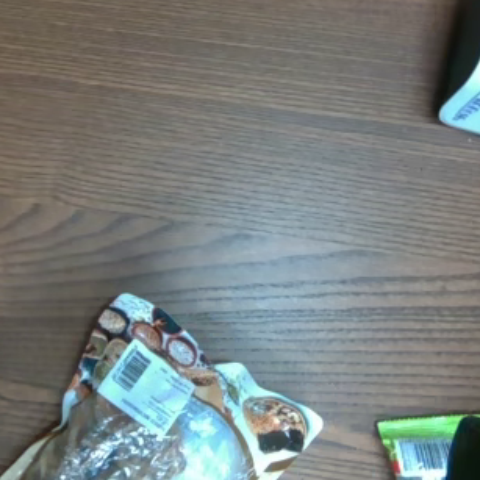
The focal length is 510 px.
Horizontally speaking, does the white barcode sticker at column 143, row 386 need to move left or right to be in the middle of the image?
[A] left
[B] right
[B] right
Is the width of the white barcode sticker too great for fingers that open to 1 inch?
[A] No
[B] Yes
[B] Yes
